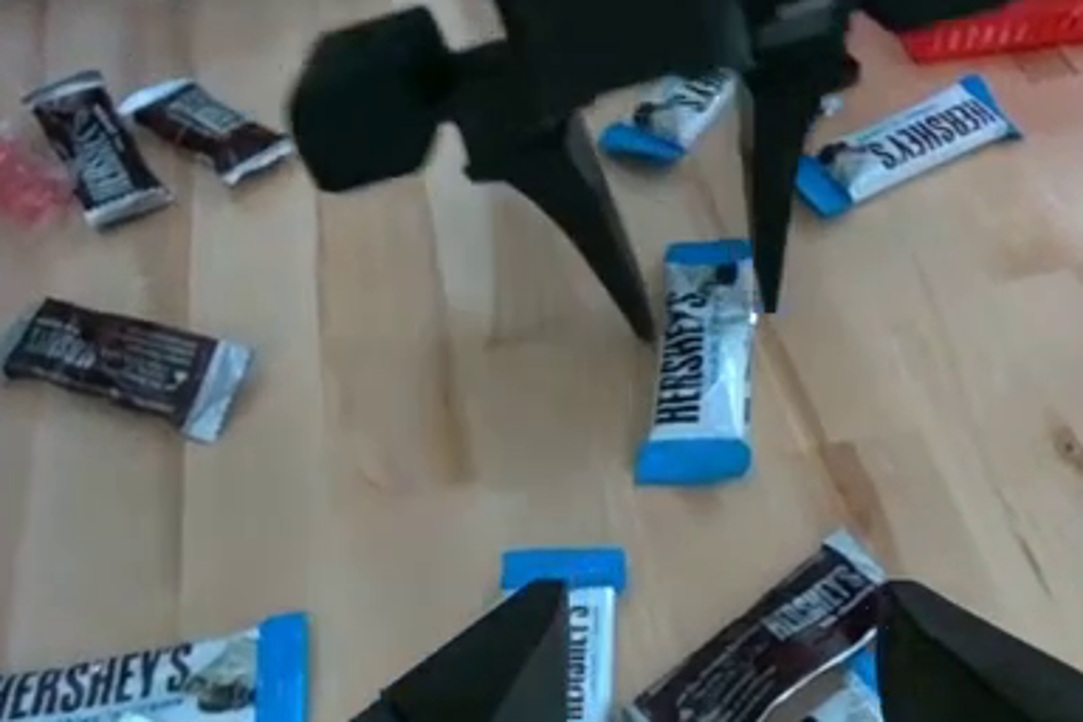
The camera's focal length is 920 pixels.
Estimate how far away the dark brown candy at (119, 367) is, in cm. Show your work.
True size: about 2.7 cm
Edge pixels: (110, 397), (135, 319)
Size in the image = sqrt((135 - 110)^2 + (397 - 319)^2) = 82 px
Depth = focal length * true size / size in the image = 920 * 2.7 / 82 = 30.3 cm
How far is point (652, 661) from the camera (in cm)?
23.9
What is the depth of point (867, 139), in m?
0.33
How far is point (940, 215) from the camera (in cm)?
32.5
